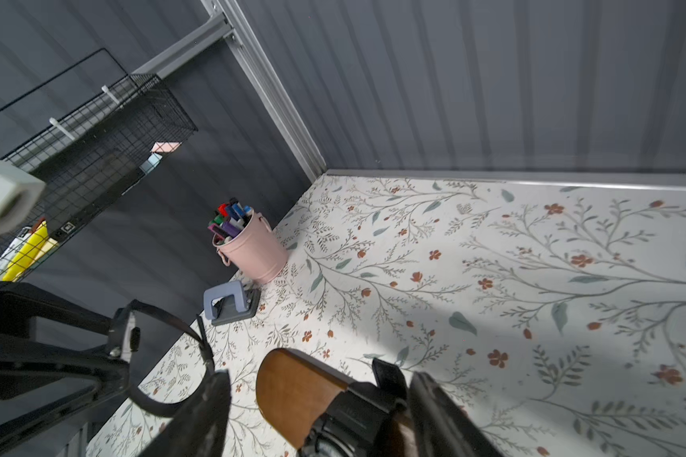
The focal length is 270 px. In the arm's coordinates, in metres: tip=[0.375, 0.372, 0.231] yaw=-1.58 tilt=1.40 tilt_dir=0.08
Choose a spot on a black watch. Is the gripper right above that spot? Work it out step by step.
Black watch: at (338, 452)
Spot straight below the gripper: (377, 438)
Gap right in the picture ≈ -0.019 m
Gap up in the picture ≈ -0.003 m
Picture right, in the arm's axes = (cos(yaw), sin(yaw)) = (cos(-1.58), sin(-1.58)) = (-0.009, -1.000)
Picture up, in the arm's axes = (-sin(yaw), cos(yaw)) = (1.000, -0.009)
Move = gap right × picture right + gap up × picture up = -0.019 × (-0.009, -1.000) + (-0.003) × (1.000, -0.009) = (-0.003, 0.019) m
Goal = tip + move = (0.375, 0.372) + (-0.003, 0.019) = (0.372, 0.391) m
Distance to move = √((-0.003)² + 0.019²) = 0.019 m
Lined up (within 0.02 m)? 0.019 < 0.02, so yes
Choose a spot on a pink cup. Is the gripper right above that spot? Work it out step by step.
Pink cup: at (256, 251)
Spot straight below the gripper: (377, 438)
Gap right in the picture ≈ -0.214 m
Gap up in the picture ≈ 0.325 m
Picture right, in the arm's axes = (cos(yaw), sin(yaw)) = (cos(-1.58), sin(-1.58)) = (-0.009, -1.000)
Picture up, in the arm's axes = (-sin(yaw), cos(yaw)) = (1.000, -0.009)
Move = gap right × picture right + gap up × picture up = -0.214 × (-0.009, -1.000) + 0.325 × (1.000, -0.009) = (0.327, 0.211) m
Goal = tip + move = (0.375, 0.372) + (0.327, 0.211) = (0.702, 0.583) m
Distance to move = √(0.327² + 0.211²) = 0.389 m
Lined up (within 0.02 m)? 0.389 ≥ 0.02, so no
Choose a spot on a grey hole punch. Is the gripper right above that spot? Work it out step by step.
Grey hole punch: at (237, 304)
Spot straight below the gripper: (377, 438)
Gap right in the picture ≈ -0.269 m
Gap up in the picture ≈ 0.263 m
Picture right, in the arm's axes = (cos(yaw), sin(yaw)) = (cos(-1.58), sin(-1.58)) = (-0.009, -1.000)
Picture up, in the arm's axes = (-sin(yaw), cos(yaw)) = (1.000, -0.009)
Move = gap right × picture right + gap up × picture up = -0.269 × (-0.009, -1.000) + 0.263 × (1.000, -0.009) = (0.265, 0.267) m
Goal = tip + move = (0.375, 0.372) + (0.265, 0.267) = (0.640, 0.639) m
Distance to move = √(0.265² + 0.267²) = 0.376 m
Lined up (within 0.02 m)? 0.376 ≥ 0.02, so no
